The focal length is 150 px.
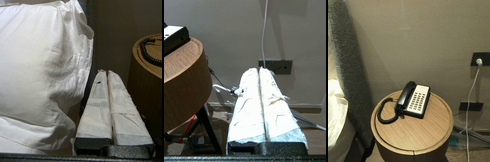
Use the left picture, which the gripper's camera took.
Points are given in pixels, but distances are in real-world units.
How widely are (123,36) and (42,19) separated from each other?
0.450m

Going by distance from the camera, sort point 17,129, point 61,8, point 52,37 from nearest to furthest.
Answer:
point 17,129
point 52,37
point 61,8

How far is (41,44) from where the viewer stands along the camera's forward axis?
1.074 ft

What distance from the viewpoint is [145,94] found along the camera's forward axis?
392mm

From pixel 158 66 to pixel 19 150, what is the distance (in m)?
0.374

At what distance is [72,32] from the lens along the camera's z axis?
1.375 ft

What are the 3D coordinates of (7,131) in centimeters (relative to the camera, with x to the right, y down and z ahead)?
(-12.7, 8.8, 26.1)

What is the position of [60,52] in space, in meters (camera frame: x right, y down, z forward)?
(-0.045, -0.064, 0.342)

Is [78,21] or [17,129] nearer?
[17,129]

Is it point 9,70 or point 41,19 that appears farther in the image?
point 41,19

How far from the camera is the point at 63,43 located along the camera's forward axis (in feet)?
1.190

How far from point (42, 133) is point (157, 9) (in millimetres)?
664

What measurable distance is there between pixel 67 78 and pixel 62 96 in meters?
0.055

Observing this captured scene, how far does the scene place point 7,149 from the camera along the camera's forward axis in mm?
247

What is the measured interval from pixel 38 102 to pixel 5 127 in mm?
71

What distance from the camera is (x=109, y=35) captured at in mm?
711

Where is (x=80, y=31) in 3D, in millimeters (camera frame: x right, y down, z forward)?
(-1, -142, 420)

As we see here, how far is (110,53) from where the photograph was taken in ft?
2.536

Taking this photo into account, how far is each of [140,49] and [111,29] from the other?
282 mm

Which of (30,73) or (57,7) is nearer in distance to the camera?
(30,73)

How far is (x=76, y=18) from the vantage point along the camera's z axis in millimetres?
404

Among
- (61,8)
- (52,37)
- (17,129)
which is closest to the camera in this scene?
(17,129)

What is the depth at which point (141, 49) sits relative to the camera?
44.7 cm
